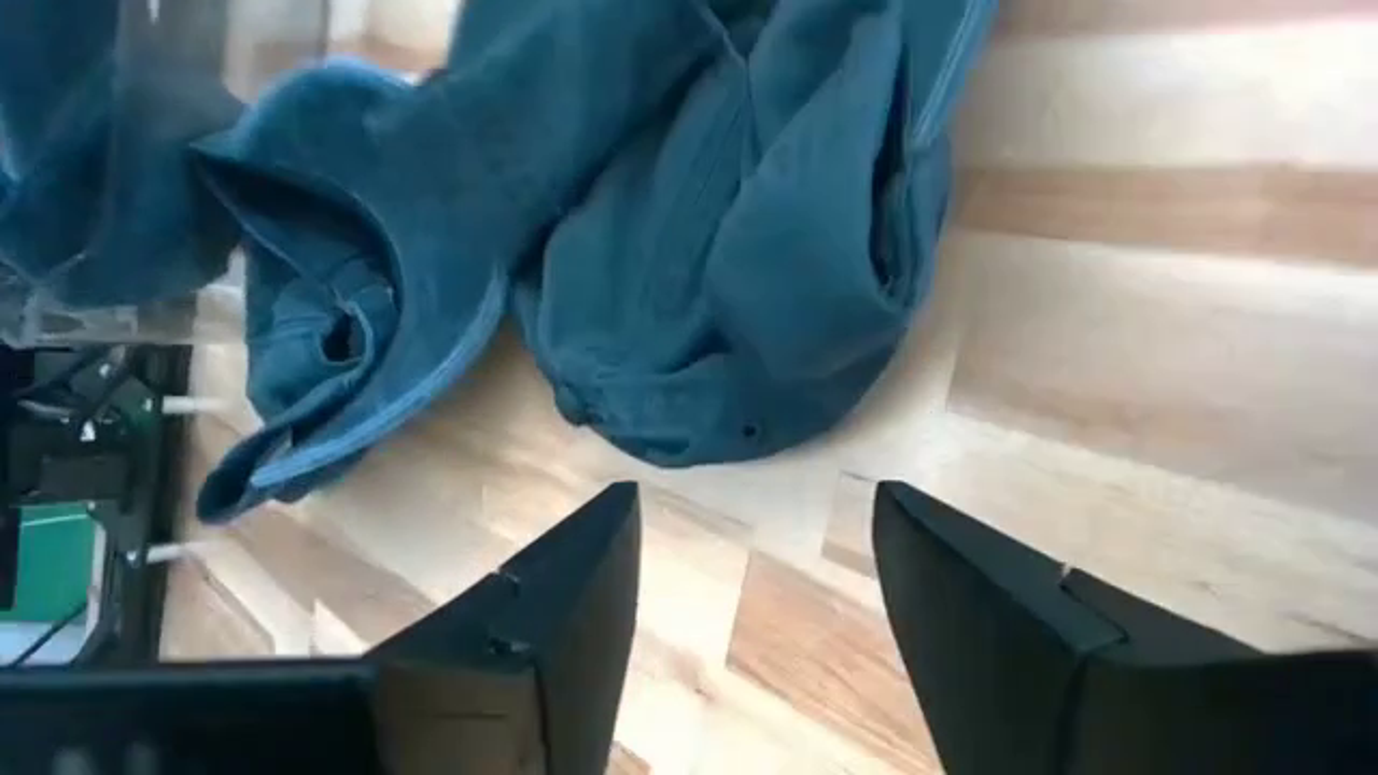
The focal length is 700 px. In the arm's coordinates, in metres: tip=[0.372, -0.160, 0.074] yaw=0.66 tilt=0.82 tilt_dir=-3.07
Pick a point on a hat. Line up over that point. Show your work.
Hat: at (347, 192)
Going straight down, the gripper lands at: (963, 483)
Error right in the image ~ -0.242 m
Error up in the image ~ 0.113 m
Image right, in the arm's axes = (cos(yaw), sin(yaw)) = (cos(0.66), sin(0.66)) = (0.790, 0.613)
Image up, in the arm's axes = (-sin(yaw), cos(yaw)) = (-0.613, 0.790)
Move = error right * image right + error up * image up = -0.242 * (0.790, 0.613) + 0.113 * (-0.613, 0.790) = (-0.260, -0.059) m
Target = tip + move = (0.372, -0.160) + (-0.260, -0.059) = (0.112, -0.219) m
Length of the move = sqrt((-0.260)**2 + (-0.059)**2) = 0.267 m
Lined up before moving (within 0.02 m)? 0.267 >= 0.02, so no
